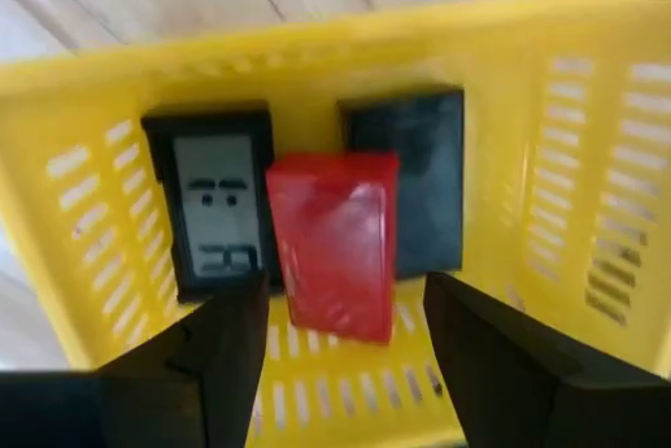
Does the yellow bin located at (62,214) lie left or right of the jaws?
Left
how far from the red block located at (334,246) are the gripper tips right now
0.014 m
